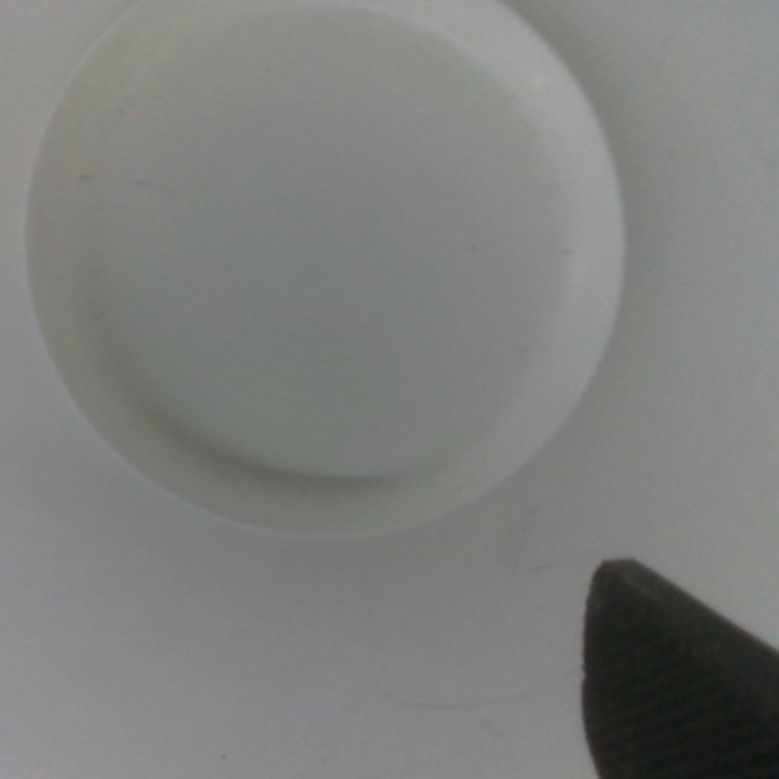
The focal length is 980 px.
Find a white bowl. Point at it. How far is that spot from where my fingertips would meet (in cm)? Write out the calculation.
Where the fingertips would meet: at (296, 629), depth ≈ 11.9 cm
White bowl: at (325, 256), depth ≈ 31.3 cm
Ahead = object depth − fingertip depth = 31.3 − 11.9 = 19.4 cm
Right of the fingertips ≈ 1.5 cm
Down from the fingertips ≈ -7.3 cm
Distance = √(ahead² + right² + down²) = √(19.4² + 1.5² + (-7.3)²) = 20.8 cm
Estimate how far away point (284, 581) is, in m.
0.309
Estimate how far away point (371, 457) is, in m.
0.310
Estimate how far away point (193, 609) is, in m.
0.309
